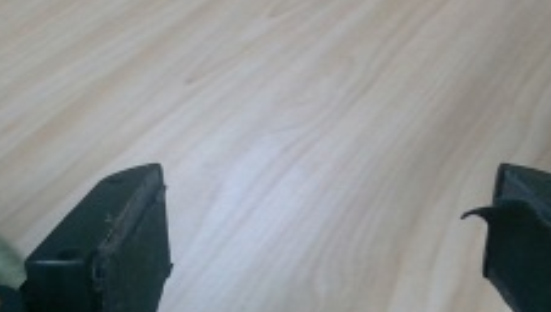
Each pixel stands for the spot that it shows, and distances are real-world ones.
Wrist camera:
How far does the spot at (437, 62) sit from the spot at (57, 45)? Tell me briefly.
Best guess: 9.3 in.

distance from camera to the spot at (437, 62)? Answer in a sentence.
The camera is 13.3 in from the spot at (437, 62).

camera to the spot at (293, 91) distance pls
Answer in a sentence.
That's 12.6 in.

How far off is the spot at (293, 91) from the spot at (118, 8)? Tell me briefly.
Around 5.2 in, point to point.

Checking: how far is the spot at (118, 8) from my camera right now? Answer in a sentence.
The spot at (118, 8) sits about 14.2 in away.

